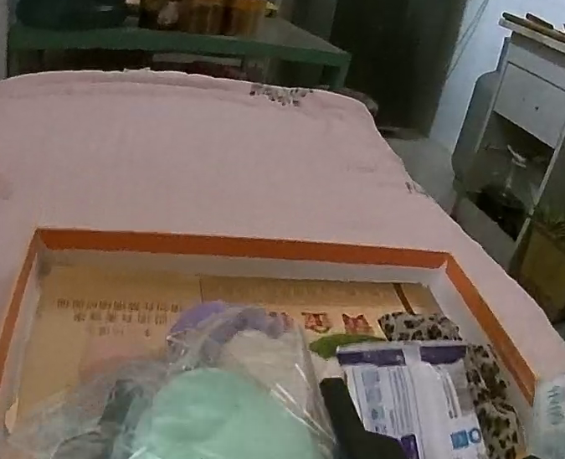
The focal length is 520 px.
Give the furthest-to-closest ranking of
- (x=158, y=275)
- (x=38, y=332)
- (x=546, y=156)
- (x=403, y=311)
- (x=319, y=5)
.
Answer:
(x=319, y=5) > (x=546, y=156) > (x=403, y=311) > (x=158, y=275) > (x=38, y=332)

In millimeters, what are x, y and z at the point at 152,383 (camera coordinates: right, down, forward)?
(-25, 29, 93)

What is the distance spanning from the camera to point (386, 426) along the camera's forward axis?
21.3 centimetres

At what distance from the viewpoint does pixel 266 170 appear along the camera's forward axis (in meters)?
0.512

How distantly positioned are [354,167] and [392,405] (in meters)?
0.386

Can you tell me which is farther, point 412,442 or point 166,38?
point 166,38

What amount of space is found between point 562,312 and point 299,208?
118.6 cm

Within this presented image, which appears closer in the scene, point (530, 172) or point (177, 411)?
point (177, 411)

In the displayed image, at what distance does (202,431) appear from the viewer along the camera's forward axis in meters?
0.084

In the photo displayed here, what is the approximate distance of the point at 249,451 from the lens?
8.4cm

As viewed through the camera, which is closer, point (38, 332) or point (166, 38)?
point (38, 332)

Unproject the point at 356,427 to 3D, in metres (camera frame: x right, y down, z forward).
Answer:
(0.015, 0.039, 0.097)

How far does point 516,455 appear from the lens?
0.247m

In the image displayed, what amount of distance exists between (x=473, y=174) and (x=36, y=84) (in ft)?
4.828

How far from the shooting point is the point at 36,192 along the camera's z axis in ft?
1.293

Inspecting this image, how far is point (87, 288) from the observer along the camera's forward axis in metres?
0.303

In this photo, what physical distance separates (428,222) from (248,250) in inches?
9.35

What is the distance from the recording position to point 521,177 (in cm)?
157.4

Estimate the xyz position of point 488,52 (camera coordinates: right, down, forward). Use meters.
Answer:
(0.986, -0.841, 2.199)

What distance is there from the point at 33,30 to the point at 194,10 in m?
0.367

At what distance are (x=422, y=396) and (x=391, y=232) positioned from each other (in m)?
0.253

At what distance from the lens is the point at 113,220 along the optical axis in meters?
0.380

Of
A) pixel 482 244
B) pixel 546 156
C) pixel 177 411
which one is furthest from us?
pixel 482 244
